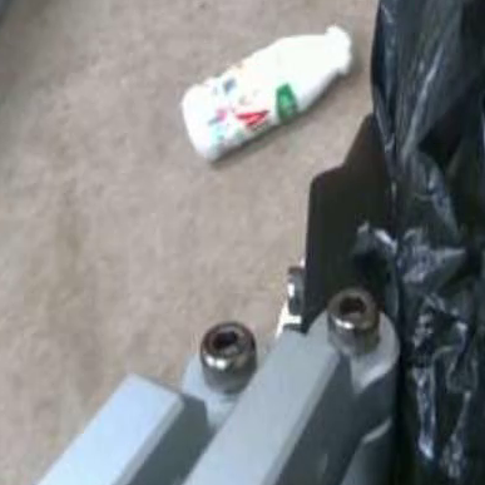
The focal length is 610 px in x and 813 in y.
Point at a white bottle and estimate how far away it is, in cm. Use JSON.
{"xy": [265, 93], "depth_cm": 50.6}
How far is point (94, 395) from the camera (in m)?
0.466
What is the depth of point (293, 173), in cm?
52.0
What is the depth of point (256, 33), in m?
0.598
